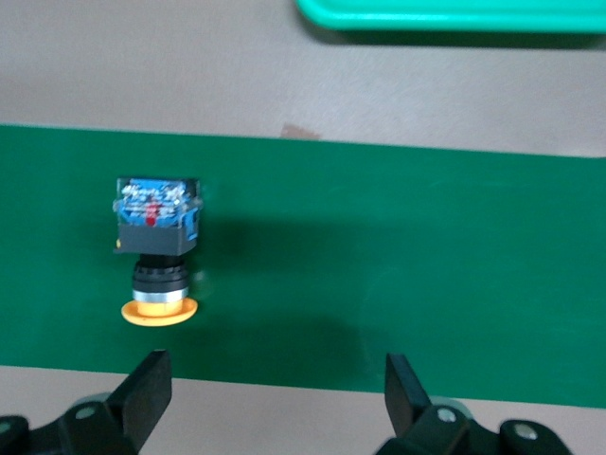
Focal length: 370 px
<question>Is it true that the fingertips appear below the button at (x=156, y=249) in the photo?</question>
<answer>Yes.</answer>
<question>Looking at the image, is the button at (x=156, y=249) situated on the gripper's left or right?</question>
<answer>Pretty sure it's left.</answer>
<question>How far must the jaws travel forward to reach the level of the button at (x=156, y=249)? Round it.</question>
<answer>3 cm or so.</answer>
